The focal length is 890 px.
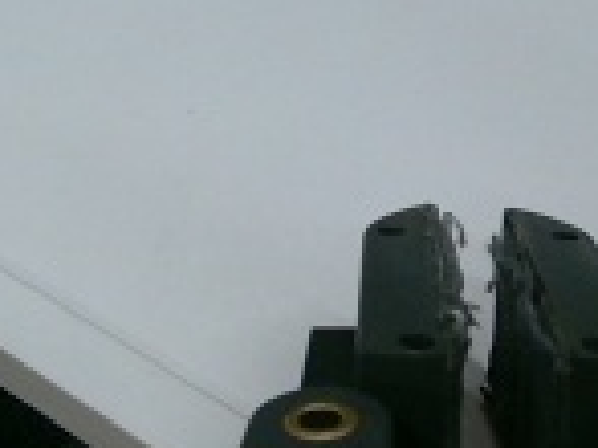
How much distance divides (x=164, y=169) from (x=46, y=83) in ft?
0.114

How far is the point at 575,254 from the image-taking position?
0.284ft

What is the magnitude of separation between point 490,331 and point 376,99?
2.18 inches

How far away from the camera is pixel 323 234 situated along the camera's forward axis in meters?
0.116

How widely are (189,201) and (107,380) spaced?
0.108 ft

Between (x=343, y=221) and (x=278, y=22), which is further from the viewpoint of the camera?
(x=278, y=22)

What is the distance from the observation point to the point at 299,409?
7.1cm

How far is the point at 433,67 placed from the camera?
0.153 meters

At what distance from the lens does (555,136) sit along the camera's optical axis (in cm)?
13.2

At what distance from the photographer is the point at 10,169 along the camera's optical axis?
135 millimetres

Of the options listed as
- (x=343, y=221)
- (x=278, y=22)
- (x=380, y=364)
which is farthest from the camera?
(x=278, y=22)

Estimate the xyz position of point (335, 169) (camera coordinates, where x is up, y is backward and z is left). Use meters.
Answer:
(0.008, -0.128, -0.006)

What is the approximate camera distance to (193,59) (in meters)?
0.157

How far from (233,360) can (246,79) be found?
0.207 feet

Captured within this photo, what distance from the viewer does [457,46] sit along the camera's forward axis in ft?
0.523

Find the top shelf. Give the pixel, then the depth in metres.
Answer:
(250, 14), 0.168 metres

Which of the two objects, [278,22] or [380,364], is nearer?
[380,364]

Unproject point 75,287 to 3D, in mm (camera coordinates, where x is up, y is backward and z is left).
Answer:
(-8, -115, 28)
